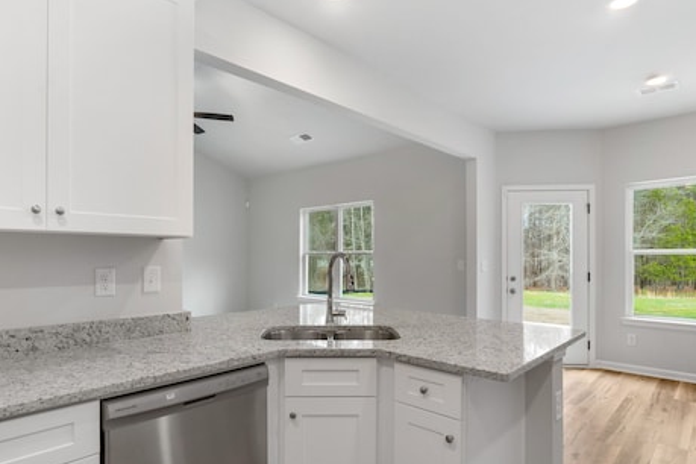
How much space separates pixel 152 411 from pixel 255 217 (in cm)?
605

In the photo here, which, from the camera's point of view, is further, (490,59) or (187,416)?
(490,59)

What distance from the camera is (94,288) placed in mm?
1803

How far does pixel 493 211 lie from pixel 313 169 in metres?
2.69

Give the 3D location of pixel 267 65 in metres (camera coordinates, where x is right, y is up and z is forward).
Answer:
(-0.47, 0.96, 2.52)

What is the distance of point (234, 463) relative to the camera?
5.05 ft

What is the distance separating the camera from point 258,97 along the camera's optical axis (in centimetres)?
481

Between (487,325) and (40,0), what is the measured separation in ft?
7.59

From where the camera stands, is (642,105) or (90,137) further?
(642,105)

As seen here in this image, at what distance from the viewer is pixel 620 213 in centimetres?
468

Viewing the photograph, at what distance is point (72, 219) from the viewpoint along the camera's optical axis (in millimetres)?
1471

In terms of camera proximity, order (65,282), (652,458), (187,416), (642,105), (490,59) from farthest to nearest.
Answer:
(642,105)
(490,59)
(652,458)
(65,282)
(187,416)

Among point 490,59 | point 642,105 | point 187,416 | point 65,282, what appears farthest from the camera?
point 642,105

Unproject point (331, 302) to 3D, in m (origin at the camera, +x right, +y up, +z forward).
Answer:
(-0.10, -0.40, 2.43)

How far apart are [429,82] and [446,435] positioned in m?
2.82

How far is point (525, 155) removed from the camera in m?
4.93

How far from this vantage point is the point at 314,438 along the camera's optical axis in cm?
174

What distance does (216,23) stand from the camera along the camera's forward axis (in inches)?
89.0

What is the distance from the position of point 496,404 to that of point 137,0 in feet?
6.90

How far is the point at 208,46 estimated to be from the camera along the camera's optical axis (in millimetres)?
2219

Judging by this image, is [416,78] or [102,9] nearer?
[102,9]

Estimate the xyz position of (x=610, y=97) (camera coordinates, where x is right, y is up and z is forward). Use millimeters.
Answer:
(2318, 1181, 3915)

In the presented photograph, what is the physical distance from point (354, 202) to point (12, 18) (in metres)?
4.63
